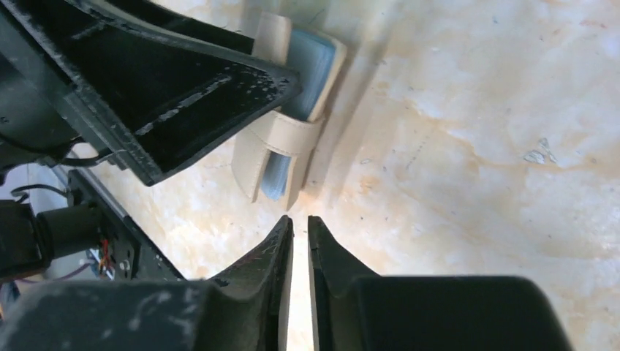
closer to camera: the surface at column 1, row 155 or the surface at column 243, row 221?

It looks like the surface at column 1, row 155 is nearer.

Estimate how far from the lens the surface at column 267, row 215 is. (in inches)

9.9 inches from the camera.

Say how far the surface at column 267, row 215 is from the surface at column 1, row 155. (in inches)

About 6.2 inches, straight-line.

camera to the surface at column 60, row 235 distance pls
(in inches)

Roughly 15.1 inches from the viewpoint.

